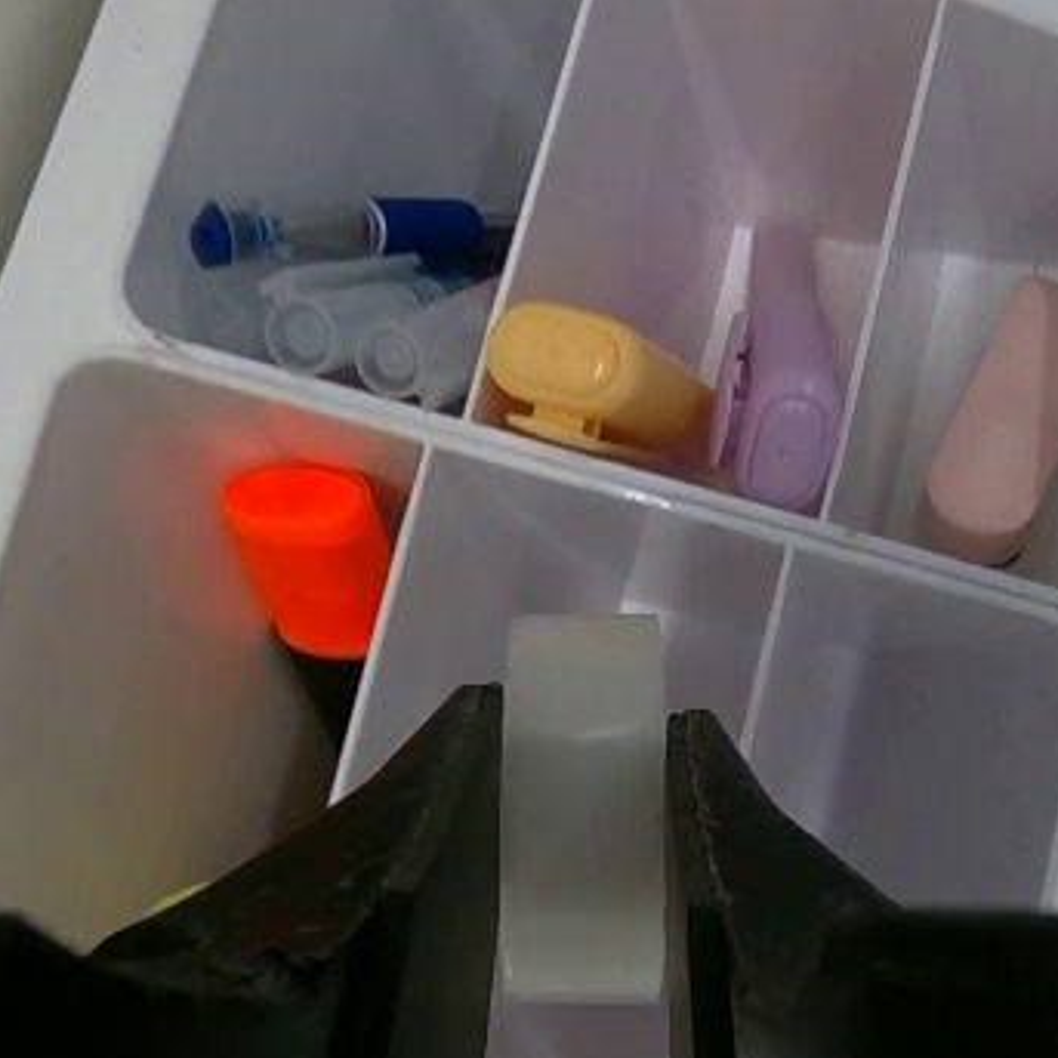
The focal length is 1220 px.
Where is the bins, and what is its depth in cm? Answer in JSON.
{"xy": [1007, 140], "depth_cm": 22.5}
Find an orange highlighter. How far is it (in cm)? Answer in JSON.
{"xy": [303, 541], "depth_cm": 20.2}
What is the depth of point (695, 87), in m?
0.226
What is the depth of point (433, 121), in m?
0.225
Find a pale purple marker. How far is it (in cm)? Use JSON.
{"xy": [788, 402], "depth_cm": 17.8}
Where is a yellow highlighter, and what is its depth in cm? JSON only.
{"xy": [578, 371], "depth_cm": 16.7}
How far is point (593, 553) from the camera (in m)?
0.210
